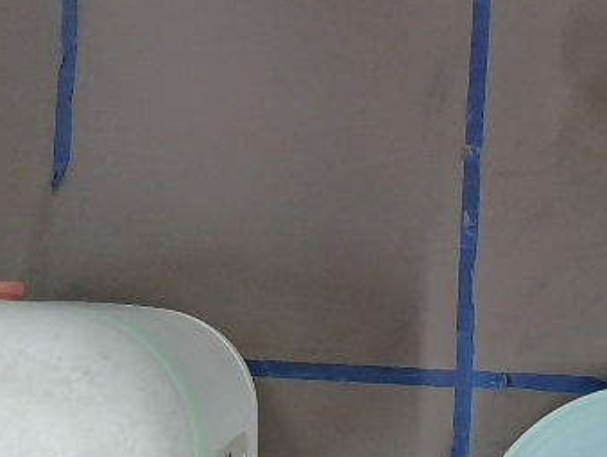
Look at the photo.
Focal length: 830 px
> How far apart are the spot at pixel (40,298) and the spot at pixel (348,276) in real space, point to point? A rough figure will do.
18cm
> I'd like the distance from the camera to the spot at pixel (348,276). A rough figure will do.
49cm
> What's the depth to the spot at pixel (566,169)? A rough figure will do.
47cm
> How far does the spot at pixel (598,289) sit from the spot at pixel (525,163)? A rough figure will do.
8cm
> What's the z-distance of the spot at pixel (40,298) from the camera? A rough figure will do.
52cm
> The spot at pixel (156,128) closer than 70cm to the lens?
Yes
